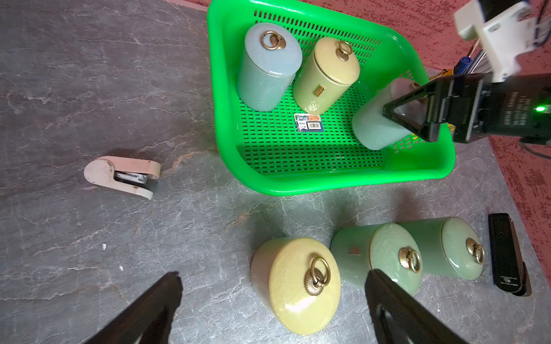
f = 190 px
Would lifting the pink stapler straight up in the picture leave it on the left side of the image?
Yes
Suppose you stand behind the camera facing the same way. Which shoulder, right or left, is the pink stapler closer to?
Left
